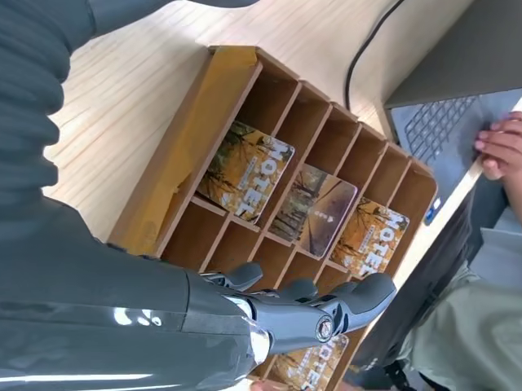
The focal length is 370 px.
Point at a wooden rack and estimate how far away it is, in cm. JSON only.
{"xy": [350, 144], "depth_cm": 26.7}
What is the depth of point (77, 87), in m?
0.239
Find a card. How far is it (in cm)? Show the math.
Position in the image: (251, 158)
Edge pixels: (224, 208), (265, 134)
Span in pixels = sqrt((265 - 224)^2 + (208 - 134)^2) = 85 px
True span ≈ 5.7 cm
Distance from the camera = focal length * true span / span in pixels = 370 * 5.7 / 85 = 24.8 cm
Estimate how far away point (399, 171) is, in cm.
28.6
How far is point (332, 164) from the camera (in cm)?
27.0
